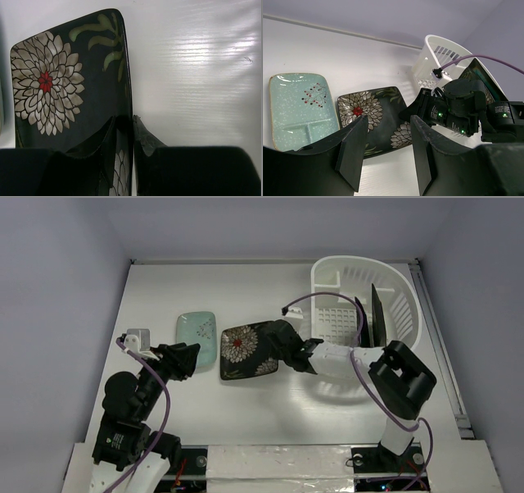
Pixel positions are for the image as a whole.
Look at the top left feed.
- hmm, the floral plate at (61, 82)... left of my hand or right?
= left
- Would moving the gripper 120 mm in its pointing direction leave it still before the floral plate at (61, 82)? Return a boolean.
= false
